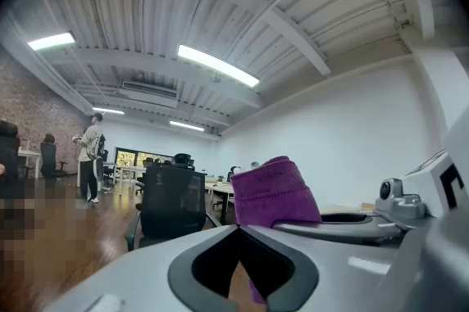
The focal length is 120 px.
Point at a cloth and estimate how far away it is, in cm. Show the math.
Position in the image: (275, 192)
Endpoints: (235, 197), (309, 188)
Size in pixels = √((309 - 235)² + (197 - 188)²) = 75 px
True size ≈ 8.0 cm
Depth = focal length × true size / size in pixels = 120 × 8.0 / 75 = 12.8 cm
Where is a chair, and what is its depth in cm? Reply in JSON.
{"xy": [169, 201], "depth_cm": 84.6}
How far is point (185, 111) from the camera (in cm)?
355.3
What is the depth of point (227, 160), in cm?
428.2
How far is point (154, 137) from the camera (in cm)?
451.6
